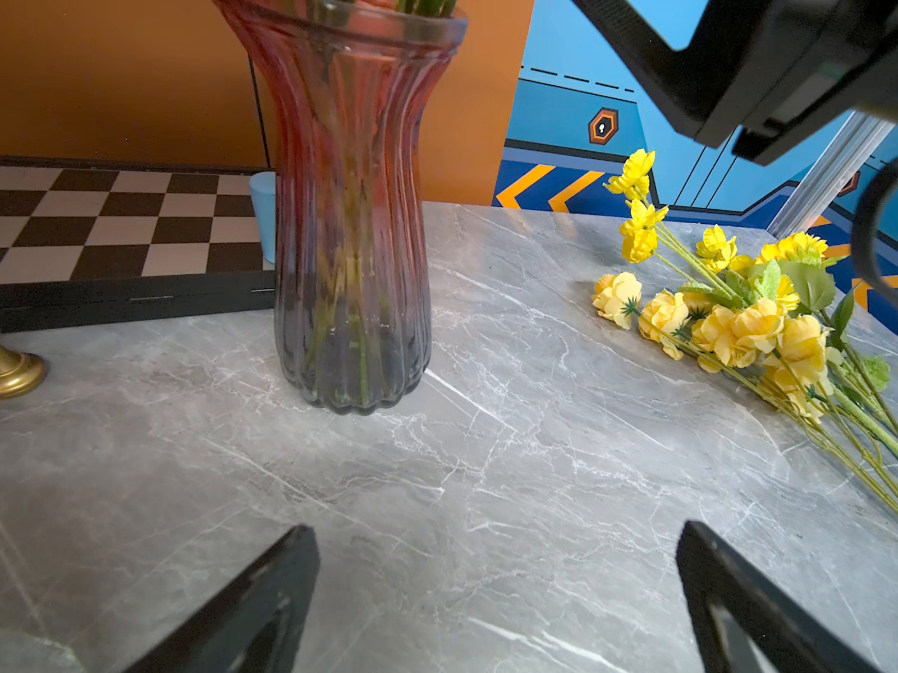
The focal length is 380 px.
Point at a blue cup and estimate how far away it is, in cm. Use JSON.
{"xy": [263, 214], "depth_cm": 26.5}
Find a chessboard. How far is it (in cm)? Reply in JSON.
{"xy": [120, 228], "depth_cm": 27.9}
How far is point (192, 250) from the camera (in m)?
0.28
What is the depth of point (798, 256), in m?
0.45
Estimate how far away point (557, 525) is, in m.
0.24
